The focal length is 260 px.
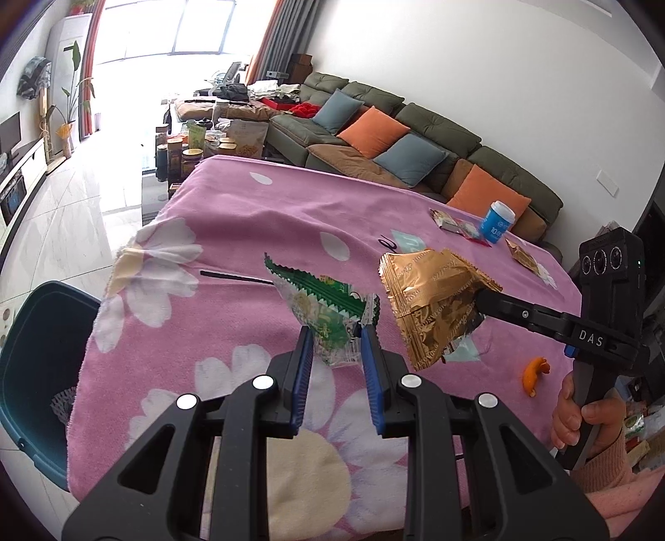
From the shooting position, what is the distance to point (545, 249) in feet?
3.94

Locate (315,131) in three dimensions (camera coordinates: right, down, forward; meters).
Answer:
(-0.167, -1.062, 1.794)

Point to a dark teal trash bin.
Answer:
(38, 358)

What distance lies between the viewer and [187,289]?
0.17 m

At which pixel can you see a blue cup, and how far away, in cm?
(497,223), 43.2 cm

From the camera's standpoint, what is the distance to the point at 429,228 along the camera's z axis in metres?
0.38

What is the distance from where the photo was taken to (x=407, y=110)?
5.574 ft

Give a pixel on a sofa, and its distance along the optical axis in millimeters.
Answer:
(440, 130), 1534 millimeters

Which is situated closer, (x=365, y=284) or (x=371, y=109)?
(x=365, y=284)

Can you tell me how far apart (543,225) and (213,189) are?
1.58 metres

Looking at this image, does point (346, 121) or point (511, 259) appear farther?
point (346, 121)

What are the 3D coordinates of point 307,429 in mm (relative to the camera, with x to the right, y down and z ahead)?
(-18, 96, 131)

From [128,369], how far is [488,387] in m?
0.29

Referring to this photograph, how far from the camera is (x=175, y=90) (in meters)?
2.75

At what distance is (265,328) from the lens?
0.17 m

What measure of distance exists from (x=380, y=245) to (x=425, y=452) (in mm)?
261

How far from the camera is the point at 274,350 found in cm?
16.4

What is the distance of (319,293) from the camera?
0.13 meters

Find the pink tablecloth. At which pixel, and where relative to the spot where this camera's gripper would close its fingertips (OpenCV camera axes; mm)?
[233,225], offset (-96, -74, 92)

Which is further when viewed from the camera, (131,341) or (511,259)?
(511,259)

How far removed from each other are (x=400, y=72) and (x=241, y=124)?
1776 mm
